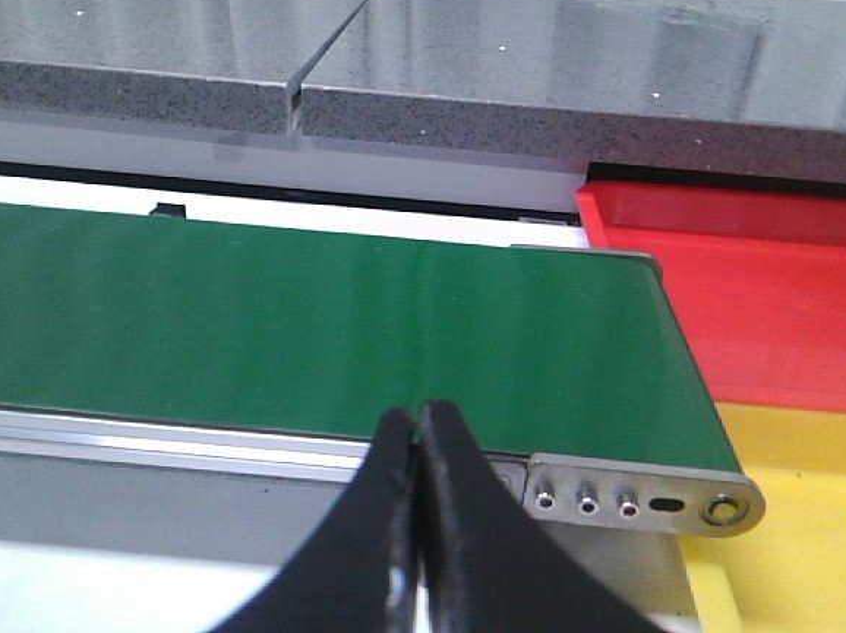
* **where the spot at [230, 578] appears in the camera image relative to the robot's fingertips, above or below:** Below
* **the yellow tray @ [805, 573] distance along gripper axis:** 5.4 inches
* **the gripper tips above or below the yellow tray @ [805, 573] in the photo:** Above
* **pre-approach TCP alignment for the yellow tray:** Right 6.1 inches, then down 5.9 inches
